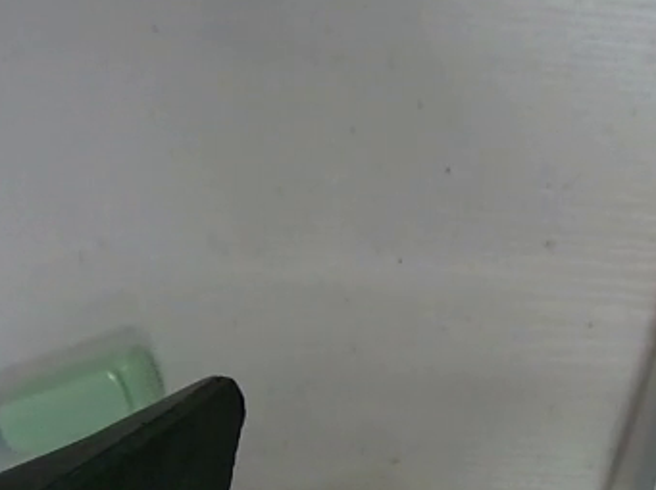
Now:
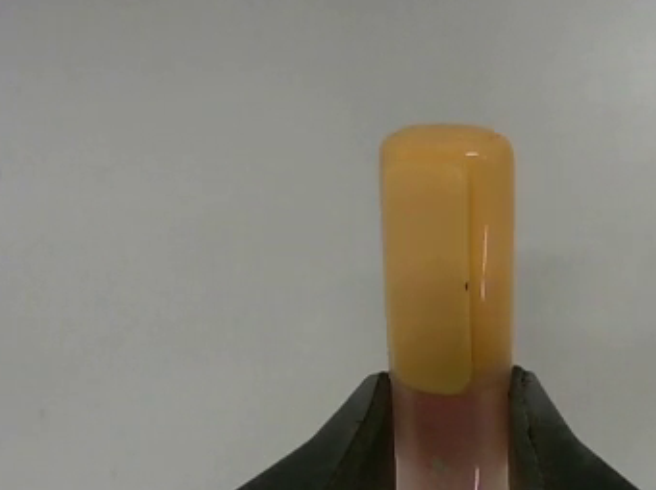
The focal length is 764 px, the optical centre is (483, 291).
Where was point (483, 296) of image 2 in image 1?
moved
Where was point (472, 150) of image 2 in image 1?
moved
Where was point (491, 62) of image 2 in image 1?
out of view
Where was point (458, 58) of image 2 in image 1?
out of view
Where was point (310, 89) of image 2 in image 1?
out of view
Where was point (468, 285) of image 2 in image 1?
moved
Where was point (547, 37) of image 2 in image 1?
out of view
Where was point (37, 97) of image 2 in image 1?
out of view
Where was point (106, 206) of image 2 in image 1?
out of view
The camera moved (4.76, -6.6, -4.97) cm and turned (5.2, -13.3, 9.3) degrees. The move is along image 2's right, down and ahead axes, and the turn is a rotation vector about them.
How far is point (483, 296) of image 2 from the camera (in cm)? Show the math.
Same point in image 1: it moved, so can't triangulate
Depth by eye ≈ 14.3 cm
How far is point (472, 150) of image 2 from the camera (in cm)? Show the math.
Same point in image 1: it moved, so can't triangulate
Depth by eye ≈ 13.6 cm
